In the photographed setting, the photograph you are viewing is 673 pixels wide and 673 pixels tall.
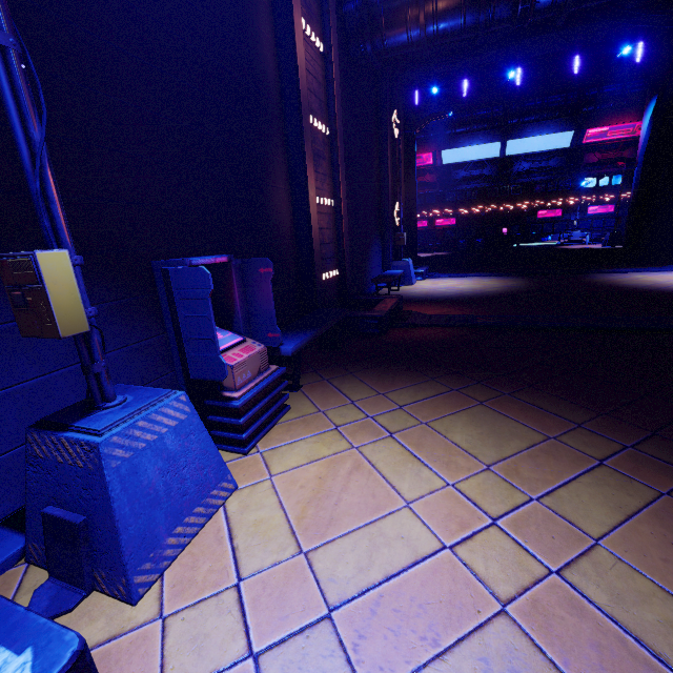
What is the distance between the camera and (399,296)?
9.19 metres

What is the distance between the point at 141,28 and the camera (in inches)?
145

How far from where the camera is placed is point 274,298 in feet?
21.4

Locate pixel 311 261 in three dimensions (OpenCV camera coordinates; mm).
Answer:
(-533, -1622, 7258)

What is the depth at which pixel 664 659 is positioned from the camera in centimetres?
163

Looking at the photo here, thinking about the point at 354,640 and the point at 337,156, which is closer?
the point at 354,640

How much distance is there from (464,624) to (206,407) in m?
2.80

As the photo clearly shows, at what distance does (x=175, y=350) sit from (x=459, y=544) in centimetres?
303

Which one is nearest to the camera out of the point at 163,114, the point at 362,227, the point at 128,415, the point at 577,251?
the point at 128,415

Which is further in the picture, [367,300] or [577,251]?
[577,251]

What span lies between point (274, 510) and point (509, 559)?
67.0 inches

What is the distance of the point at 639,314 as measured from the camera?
737cm

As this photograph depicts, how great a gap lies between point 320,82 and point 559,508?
911cm

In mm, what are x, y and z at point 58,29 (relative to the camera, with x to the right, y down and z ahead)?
(-2431, -2679, 2941)

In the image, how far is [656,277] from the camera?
1172 cm

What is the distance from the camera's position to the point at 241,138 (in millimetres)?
5391

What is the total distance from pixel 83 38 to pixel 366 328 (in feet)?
18.8

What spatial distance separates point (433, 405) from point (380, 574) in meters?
2.33

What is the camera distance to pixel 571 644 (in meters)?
1.72

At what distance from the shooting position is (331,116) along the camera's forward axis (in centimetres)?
825

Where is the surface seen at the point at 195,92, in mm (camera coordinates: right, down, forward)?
(-1867, -3227, 4441)

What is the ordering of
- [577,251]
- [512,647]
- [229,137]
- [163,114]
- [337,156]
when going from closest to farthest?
[512,647] → [163,114] → [229,137] → [337,156] → [577,251]

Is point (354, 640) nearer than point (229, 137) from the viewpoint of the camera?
Yes
